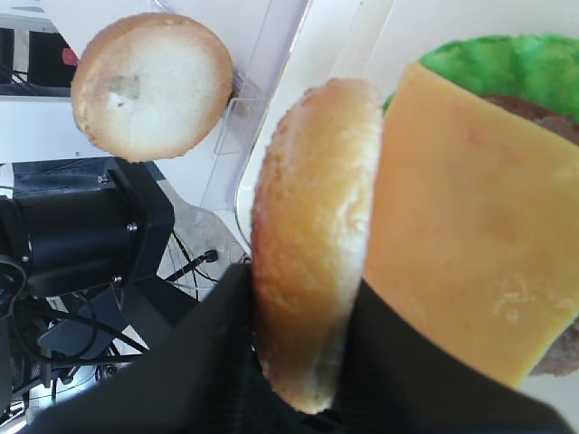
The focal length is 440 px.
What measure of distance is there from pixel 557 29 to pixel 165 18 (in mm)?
186

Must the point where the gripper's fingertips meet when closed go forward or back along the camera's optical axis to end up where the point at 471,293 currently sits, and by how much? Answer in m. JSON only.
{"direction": "forward", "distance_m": 0.021}

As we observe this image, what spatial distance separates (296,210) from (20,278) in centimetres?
36.2

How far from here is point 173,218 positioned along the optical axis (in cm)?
43.3

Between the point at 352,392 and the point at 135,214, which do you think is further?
the point at 135,214

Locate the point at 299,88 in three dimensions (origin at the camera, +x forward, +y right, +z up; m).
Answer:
(0.242, 0.004, 0.063)

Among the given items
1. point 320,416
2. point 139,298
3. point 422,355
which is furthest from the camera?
point 320,416

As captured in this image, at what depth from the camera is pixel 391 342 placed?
7.9 cm

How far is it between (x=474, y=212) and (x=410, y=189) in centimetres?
2.4

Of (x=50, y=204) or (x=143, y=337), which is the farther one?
(x=143, y=337)

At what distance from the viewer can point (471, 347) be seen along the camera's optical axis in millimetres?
145

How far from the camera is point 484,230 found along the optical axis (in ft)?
0.45

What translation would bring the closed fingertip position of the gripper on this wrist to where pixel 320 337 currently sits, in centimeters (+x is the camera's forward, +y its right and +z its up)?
(-2.7, 0.7, -0.4)

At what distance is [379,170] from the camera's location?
16.8 centimetres

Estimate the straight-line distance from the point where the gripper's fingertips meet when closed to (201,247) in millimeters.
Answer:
2301

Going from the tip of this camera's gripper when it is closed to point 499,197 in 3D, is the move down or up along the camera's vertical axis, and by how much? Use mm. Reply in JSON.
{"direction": "up", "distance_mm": 27}

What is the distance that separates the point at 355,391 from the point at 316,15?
0.601ft

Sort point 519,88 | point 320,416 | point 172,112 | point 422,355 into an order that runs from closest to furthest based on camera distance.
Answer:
point 422,355 < point 519,88 < point 172,112 < point 320,416

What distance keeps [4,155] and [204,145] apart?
0.76 m

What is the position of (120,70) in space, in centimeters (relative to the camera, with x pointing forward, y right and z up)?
(24.0, -9.2, 7.1)

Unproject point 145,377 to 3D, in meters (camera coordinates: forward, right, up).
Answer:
(0.068, -0.022, -0.027)

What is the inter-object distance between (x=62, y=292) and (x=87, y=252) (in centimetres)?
5.3

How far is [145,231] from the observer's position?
0.42 meters

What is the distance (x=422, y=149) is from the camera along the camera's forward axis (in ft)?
0.50

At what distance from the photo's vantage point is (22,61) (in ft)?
7.68

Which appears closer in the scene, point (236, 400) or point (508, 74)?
point (236, 400)

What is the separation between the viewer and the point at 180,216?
2.48 meters
